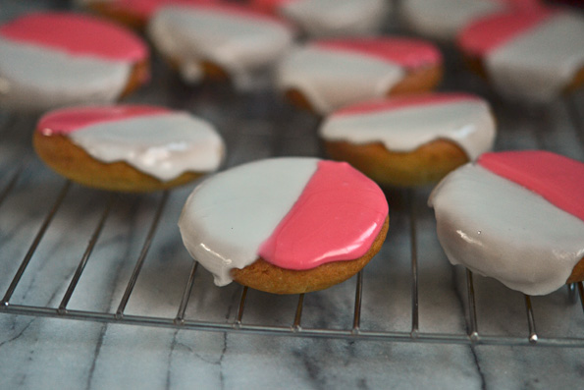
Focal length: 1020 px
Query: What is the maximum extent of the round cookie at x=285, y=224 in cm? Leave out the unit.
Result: 6.8
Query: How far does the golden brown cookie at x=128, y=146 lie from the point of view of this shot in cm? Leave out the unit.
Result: 37.7
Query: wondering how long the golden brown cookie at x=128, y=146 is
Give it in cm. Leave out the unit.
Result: 7.1
